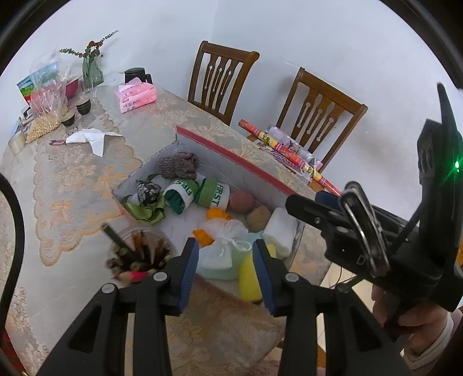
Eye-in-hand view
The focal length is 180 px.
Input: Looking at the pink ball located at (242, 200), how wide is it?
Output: Somewhere near 1.7 in.
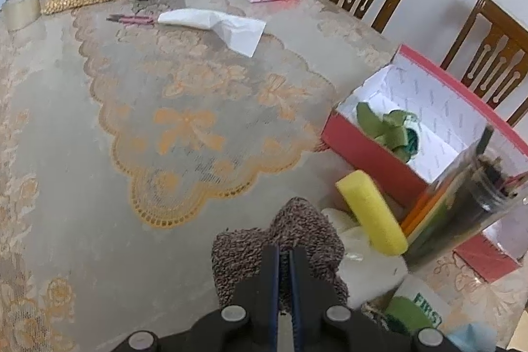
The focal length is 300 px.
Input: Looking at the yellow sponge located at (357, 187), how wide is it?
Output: Somewhere near 1.0 in.
